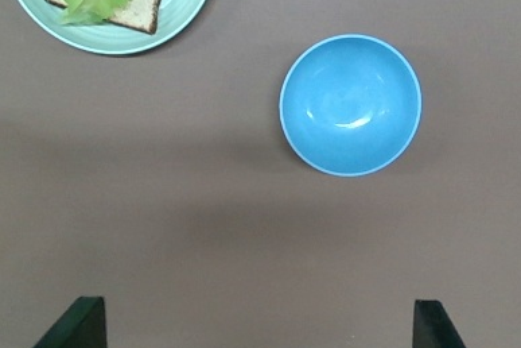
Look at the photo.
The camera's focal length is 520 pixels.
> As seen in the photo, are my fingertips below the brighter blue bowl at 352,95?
Yes
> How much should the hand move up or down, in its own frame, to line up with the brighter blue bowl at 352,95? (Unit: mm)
49 up
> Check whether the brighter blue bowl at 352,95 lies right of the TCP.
Yes
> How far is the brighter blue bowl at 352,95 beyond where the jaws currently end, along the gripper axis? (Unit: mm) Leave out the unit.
372
